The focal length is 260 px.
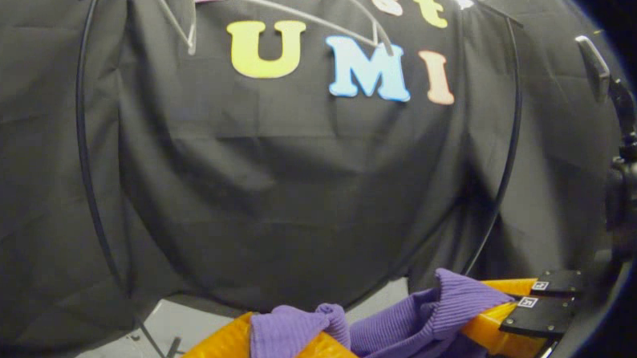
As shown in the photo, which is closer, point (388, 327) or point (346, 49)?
point (388, 327)

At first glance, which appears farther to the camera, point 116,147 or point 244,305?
point 244,305

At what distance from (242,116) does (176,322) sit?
1.085 m

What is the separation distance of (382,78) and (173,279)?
138.0 centimetres

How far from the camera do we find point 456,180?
1021 millimetres

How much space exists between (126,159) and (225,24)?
0.797m

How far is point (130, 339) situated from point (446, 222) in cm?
173.2

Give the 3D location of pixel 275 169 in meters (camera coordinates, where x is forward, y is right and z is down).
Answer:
(0.911, -0.153, -0.038)

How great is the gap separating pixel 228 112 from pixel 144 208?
0.579m

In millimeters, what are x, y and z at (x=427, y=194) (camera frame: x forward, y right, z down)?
(1035, 473, 73)

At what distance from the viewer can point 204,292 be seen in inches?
40.79

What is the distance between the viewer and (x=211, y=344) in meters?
0.085

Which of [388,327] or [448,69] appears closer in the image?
[388,327]

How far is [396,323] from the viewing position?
0.718 feet

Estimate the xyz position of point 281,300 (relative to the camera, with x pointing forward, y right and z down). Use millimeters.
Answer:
(1080, -148, 652)

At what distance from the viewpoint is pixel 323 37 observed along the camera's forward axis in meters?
0.893

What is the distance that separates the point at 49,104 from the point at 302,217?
1121 millimetres

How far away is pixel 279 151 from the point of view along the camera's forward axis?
2.953 ft

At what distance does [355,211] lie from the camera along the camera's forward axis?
0.991 meters

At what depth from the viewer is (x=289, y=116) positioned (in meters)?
0.889

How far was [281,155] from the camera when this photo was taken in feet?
2.961
